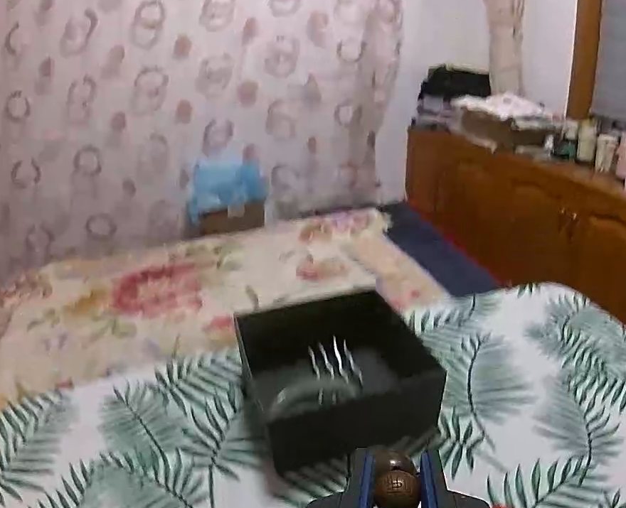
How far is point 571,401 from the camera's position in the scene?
1.019ft

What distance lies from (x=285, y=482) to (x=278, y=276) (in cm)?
94.0

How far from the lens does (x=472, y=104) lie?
70.16 inches

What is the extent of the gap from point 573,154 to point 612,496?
1.783 m

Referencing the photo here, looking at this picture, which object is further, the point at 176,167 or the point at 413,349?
the point at 176,167

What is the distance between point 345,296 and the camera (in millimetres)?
381

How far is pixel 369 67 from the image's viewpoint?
2.093 metres

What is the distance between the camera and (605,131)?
5.174 ft

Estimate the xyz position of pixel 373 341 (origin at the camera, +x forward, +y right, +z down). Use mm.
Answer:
(393, 55, 80)

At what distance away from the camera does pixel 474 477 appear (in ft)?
0.833

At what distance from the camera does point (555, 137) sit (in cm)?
166.5

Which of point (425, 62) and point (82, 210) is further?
point (425, 62)

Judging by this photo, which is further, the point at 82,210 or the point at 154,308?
the point at 82,210

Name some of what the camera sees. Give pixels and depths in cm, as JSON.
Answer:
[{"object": "black open box", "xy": [338, 378], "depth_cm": 35.3}, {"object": "bed", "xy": [171, 289], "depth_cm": 115.4}]

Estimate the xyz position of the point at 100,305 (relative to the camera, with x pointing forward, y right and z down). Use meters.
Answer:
(1.092, -0.583, 0.109)

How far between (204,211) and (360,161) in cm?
83.6

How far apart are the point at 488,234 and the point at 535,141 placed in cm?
47.1

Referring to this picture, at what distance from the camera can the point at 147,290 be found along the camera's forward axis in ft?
3.787
